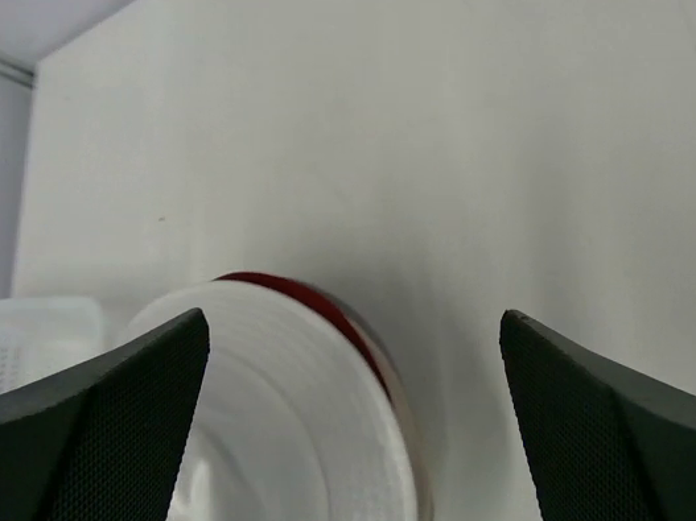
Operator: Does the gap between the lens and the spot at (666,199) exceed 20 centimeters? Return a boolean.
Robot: true
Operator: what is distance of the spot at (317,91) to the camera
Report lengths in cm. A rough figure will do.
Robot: about 51 centimeters
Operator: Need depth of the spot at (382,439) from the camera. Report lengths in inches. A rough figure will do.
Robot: about 10 inches
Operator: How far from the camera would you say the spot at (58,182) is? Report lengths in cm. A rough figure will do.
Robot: about 76 centimeters
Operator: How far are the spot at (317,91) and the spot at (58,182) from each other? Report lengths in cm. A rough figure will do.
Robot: about 47 centimeters
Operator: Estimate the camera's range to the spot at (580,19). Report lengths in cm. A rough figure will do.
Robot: about 38 centimeters
